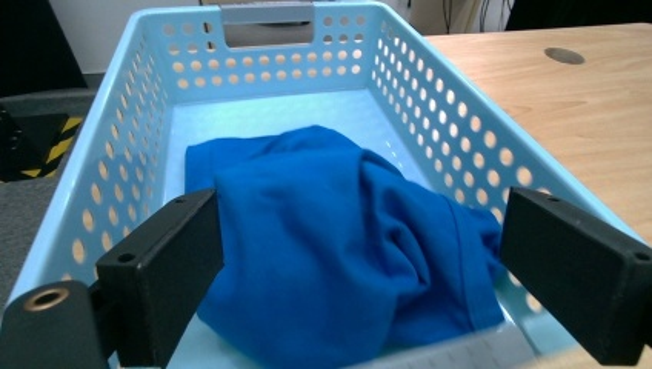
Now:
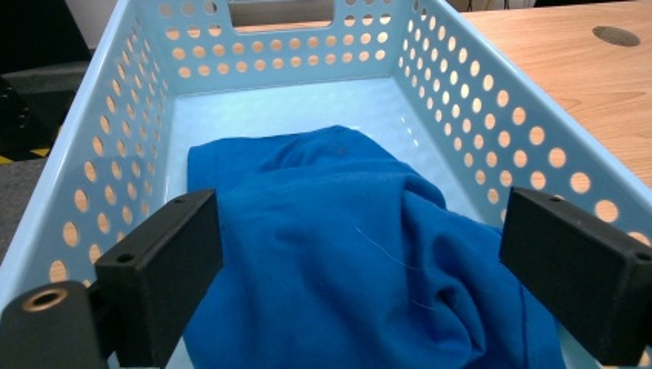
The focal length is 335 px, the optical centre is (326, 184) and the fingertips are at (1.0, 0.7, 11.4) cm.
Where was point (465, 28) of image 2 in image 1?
[422, 43]
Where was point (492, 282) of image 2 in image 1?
[432, 226]
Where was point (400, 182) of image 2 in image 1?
[360, 155]
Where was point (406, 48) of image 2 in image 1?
[377, 63]
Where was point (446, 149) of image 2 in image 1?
[412, 146]
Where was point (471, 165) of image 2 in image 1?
[431, 156]
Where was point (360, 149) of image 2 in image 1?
[333, 142]
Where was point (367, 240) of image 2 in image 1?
[334, 196]
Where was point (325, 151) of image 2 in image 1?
[304, 144]
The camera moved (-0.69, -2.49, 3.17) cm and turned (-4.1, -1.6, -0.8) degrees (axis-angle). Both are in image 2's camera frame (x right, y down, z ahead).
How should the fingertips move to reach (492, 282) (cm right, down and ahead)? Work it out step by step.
In image 1: (432, 226)
Lens distortion: small
Without the rotation = (432, 226) rotated by (4.1, 1.6, 0.8) degrees = (441, 204)
Parallax in y = 204 − 282 = -78 px
Pixels from centre = 204 − 184 = 20 px
Depth = (focal length × move down − pixels from centre × move ahead) / parallax = (335 × (-2.49) − 20 × 3.17) / (-78) = (-834.15 − 63.4) / (-78) = -897.55 / (-78) = 11.5 cm
Right of the camera = (x − centre x) × depth / focal length = (492 − 326) × 11.5 / 335 = 5.7 cm
Down from the camera = (y − centre y) × depth / focal length = (282 − 184) × 11.5 / 335 = 3.4 cm
Offset = (right, down, depth) − fingertips = (5.7, 3.4, 11.5) − (1.0, 0.7, 11.4) = (4.7, 2.7, 0.1) cm
Between the fingers? no
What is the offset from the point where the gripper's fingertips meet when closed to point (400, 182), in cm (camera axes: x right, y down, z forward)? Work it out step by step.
In image 1: (360, 155)
Lens distortion: small
Without the rotation = (360, 155) rotated by (4.1, 1.6, 0.8) degrees = (370, 131)
Parallax in y = 131 − 182 = -51 px
Pixels from centre = 131 − 184 = -53 px
Depth = (focal length × move down − pixels from centre × move ahead) / parallax = (335 × (-2.49) − (-53) × 3.17) / (-51) = (-834.15 − (-168.01)) / (-51) = -666.14 / (-51) = 13.1 cm
Right of the camera = (x − centre x) × depth / focal length = (400 − 326) × 13.1 / 335 = 2.9 cm
Down from the camera = (y − centre y) × depth / focal length = (182 − 184) × 13.1 / 335 = -0.1 cm
Offset = (right, down, depth) − fingertips = (2.9, -0.1, 13.1) − (1.0, 0.7, 11.4) = (1.9, -0.8, 1.7) cm
Between the fingers? no
